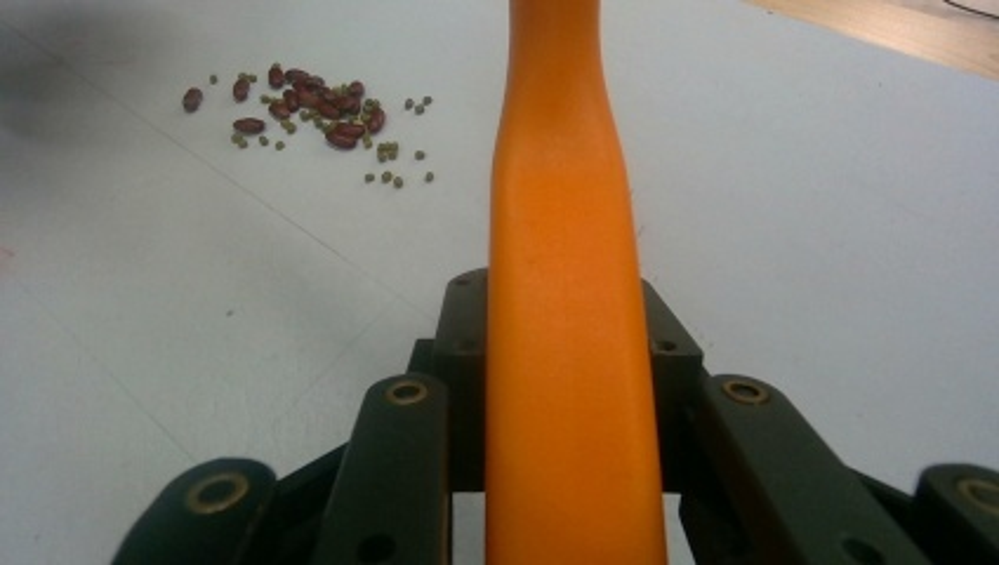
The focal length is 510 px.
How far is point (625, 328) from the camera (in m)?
0.074
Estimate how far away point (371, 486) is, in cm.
5.5
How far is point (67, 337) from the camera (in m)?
0.203
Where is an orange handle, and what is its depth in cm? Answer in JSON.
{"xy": [573, 495], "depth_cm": 6.4}
